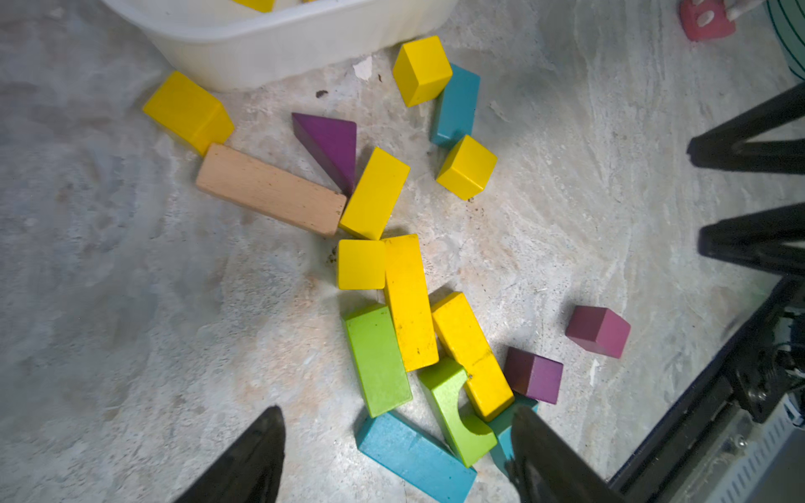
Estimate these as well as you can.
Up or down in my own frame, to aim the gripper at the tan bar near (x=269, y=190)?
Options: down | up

up

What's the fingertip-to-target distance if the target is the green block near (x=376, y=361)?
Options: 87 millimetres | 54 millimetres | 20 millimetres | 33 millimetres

87 millimetres

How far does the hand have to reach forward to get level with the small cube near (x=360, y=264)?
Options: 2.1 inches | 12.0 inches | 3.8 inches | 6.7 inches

3.8 inches

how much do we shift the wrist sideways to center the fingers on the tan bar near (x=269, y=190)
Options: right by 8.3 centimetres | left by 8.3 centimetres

left by 8.3 centimetres

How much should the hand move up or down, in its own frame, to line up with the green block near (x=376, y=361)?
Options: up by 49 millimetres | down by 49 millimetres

down by 49 millimetres

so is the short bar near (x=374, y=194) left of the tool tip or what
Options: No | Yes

Yes

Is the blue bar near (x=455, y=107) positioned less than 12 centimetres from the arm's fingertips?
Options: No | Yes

No

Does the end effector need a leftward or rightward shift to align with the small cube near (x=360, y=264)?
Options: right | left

left

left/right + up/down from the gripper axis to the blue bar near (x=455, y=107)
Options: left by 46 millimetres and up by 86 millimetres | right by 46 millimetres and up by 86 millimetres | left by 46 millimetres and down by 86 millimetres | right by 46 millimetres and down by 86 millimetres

right by 46 millimetres and up by 86 millimetres

